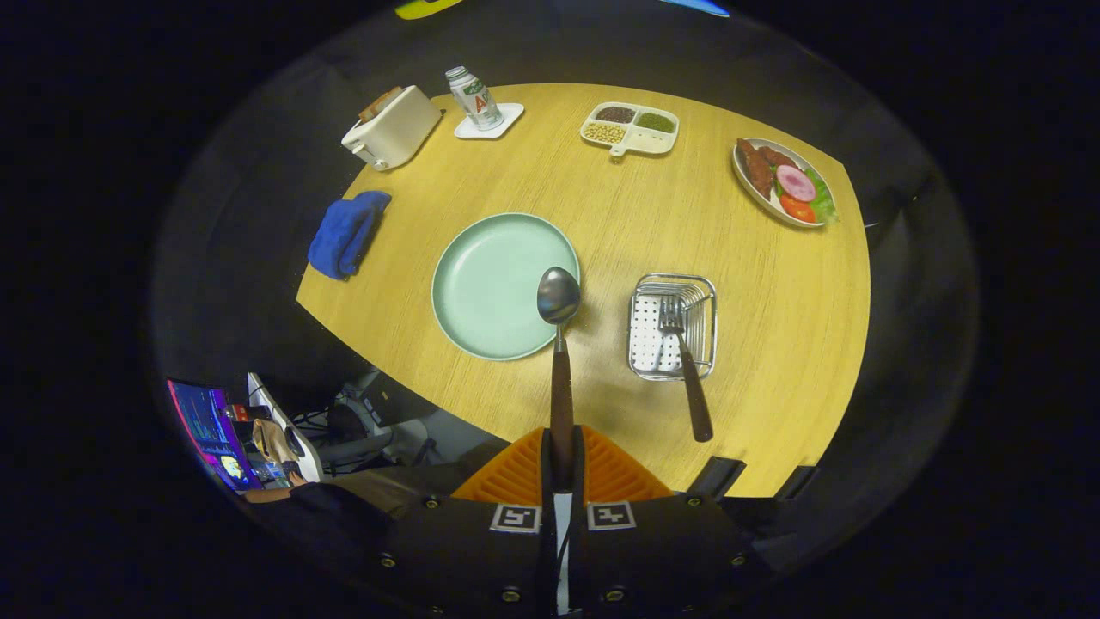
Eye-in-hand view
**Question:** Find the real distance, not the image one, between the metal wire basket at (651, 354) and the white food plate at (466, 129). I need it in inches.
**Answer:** around 23.5 in

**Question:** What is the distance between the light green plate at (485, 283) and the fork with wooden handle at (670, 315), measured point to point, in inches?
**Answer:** around 9.6 in

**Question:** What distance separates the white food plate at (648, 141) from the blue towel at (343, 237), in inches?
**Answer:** around 22.0 in

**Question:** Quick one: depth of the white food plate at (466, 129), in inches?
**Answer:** around 16.9 in

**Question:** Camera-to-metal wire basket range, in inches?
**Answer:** around 12.6 in

